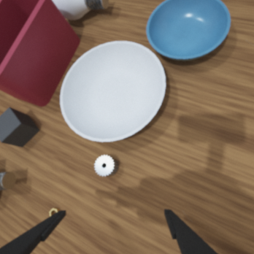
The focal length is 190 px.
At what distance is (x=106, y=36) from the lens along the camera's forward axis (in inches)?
10.91

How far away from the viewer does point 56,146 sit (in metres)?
0.246

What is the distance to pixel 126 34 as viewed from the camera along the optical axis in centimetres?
26.7

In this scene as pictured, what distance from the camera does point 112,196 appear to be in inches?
8.16

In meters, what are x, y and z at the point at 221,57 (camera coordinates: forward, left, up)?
(0.217, -0.113, 0.082)

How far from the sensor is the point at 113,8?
28.9cm

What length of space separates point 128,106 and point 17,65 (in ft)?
0.425

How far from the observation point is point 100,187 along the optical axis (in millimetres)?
214

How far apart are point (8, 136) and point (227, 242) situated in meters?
0.259

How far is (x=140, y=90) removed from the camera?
231mm

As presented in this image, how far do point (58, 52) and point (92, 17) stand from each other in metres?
0.088

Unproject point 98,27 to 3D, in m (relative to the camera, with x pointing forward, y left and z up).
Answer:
(0.286, 0.043, 0.149)

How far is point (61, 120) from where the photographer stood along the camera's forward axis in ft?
0.841

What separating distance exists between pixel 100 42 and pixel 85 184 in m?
0.198
